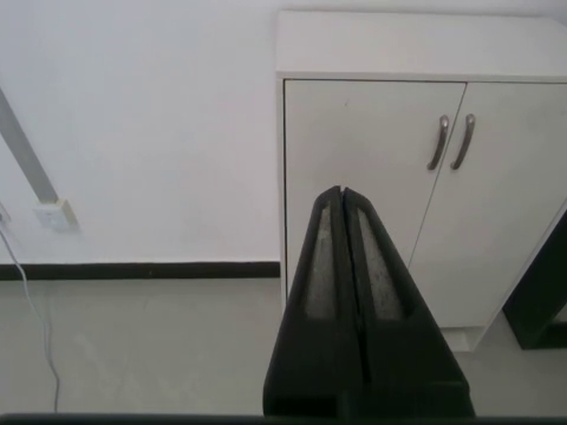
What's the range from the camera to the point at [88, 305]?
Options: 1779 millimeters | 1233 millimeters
1233 millimeters
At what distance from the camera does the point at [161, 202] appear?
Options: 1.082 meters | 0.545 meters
1.082 meters
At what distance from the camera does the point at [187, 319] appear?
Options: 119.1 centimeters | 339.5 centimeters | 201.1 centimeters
119.1 centimeters
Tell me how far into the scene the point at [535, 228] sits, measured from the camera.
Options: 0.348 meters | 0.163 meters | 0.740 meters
0.740 meters
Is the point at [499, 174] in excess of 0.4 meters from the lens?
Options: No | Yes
Yes
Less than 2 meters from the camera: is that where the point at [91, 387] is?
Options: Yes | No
Yes
